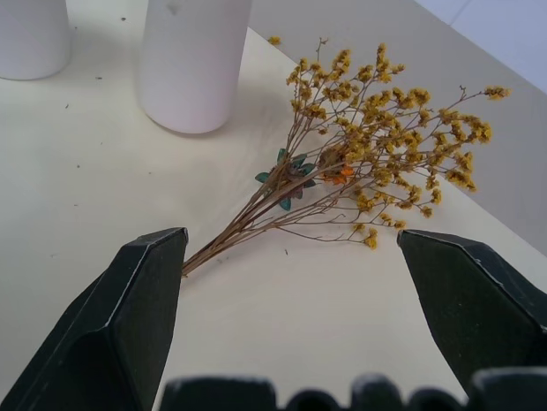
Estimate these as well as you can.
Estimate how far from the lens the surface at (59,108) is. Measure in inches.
About 10.7 inches from the camera.
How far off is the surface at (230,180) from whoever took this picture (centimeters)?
Around 29.5 centimeters.
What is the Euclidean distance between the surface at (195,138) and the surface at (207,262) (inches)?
Just about 4.7 inches.
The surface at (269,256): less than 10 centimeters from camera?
No
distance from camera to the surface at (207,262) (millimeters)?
Roughly 246 millimeters from the viewpoint.
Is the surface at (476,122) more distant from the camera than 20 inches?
No
